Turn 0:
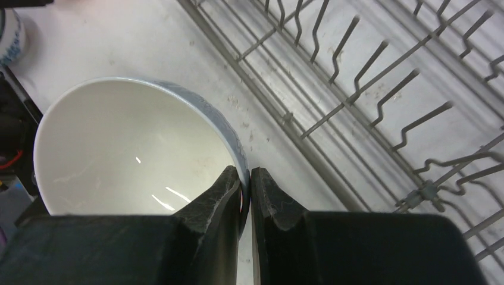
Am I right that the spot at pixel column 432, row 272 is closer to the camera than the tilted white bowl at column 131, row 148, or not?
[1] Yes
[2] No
1
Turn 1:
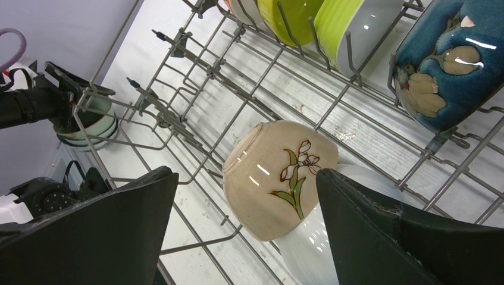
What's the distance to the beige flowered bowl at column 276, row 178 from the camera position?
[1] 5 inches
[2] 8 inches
2
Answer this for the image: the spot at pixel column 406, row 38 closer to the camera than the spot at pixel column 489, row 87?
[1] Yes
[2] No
2
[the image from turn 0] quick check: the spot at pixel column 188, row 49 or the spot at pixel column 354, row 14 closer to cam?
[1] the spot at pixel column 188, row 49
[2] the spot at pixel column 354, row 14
2
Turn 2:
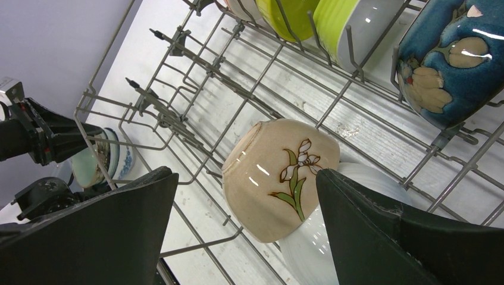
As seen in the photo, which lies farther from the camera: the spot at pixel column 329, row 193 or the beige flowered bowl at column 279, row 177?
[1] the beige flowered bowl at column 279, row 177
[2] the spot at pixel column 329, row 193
1
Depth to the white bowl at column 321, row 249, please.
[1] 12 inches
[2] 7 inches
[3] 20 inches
2
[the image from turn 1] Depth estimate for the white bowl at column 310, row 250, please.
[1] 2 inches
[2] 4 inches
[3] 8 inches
3
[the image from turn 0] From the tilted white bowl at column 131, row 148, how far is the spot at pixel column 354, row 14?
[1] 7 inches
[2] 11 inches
2
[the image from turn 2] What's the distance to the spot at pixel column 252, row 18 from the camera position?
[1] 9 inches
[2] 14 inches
2
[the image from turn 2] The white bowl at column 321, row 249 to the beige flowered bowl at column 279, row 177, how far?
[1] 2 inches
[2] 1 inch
1
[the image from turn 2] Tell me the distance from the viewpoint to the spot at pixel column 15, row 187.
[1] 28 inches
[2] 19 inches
1
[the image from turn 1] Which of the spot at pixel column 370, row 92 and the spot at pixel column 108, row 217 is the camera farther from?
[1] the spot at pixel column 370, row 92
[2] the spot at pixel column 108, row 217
1
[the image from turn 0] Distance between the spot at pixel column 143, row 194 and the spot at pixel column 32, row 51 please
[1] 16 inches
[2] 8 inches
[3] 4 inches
1
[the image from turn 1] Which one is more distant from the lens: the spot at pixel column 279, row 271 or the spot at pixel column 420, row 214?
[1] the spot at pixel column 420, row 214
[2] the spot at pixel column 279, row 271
2
